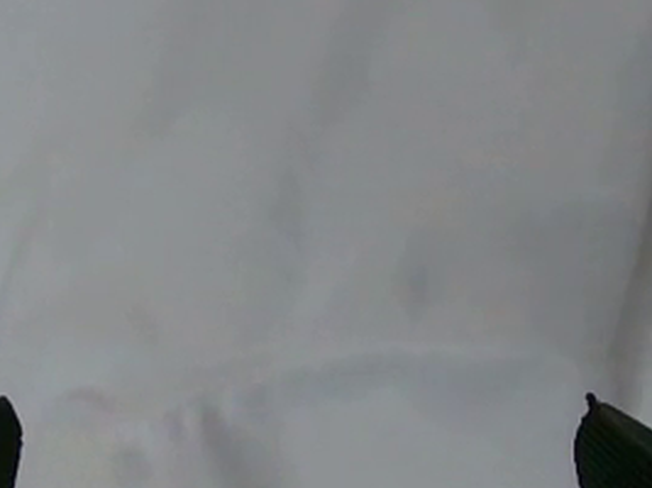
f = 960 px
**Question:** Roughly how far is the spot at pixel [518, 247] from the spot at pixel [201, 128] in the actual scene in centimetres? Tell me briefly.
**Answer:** roughly 10.4 cm

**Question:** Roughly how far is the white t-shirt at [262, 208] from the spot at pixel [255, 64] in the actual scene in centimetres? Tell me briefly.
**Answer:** roughly 4.1 cm

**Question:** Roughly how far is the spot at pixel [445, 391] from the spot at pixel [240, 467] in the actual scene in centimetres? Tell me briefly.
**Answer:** roughly 8.3 cm

